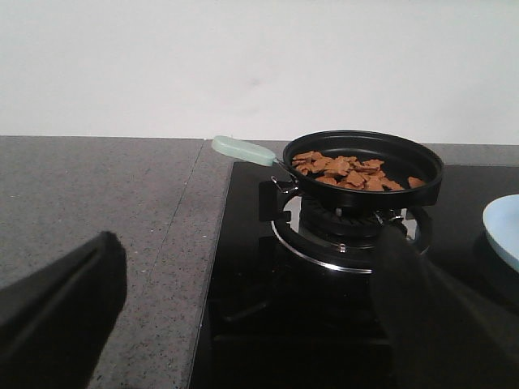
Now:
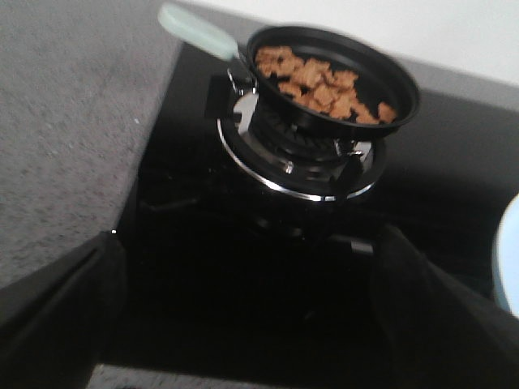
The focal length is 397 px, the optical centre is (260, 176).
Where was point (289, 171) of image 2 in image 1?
[343, 251]
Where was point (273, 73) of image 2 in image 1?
[309, 171]
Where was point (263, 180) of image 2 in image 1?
[321, 263]
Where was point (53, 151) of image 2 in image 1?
[143, 271]
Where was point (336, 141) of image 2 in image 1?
[376, 213]
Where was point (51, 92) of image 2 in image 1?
[135, 227]
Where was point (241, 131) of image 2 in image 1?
[293, 227]
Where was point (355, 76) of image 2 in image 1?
[381, 162]
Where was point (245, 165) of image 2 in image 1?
[302, 253]
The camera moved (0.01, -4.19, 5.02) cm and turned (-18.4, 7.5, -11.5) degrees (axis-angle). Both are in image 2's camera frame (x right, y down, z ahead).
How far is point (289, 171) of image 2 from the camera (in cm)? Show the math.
Same point in image 1: (343, 251)
Lens distortion: small
Without the rotation = (343, 251) rotated by (18.4, -7.5, 11.5) degrees = (286, 132)
Disparity in y = 132 − 171 = -39 px
Pixels from centre = 132 − 176 = -44 px
Depth = (focal length × move down − pixels from centre × move ahead) ÷ disparity = (397 × (-4.19) − (-44) × 5.02) ÷ (-39) = (-1663.43 − (-220.88)) ÷ (-39) = -1442.55 ÷ (-39) = 37.0 cm
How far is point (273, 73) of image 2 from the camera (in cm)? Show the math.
Same point in image 1: (309, 171)
Lens distortion: small
Without the rotation = (309, 171) rotated by (18.4, -7.5, 11.5) degrees = (271, 45)
Disparity in y = 45 − 73 = -28 px
Pixels from centre = 45 − 176 = -131 px
Depth = (focal length × move down − pixels from centre × move ahead) ÷ disparity = (397 × (-4.19) − (-131) × 5.02) ÷ (-28) = (-1663.43 − (-657.62)) ÷ (-28) = -1005.81 ÷ (-28) = 35.9 cm
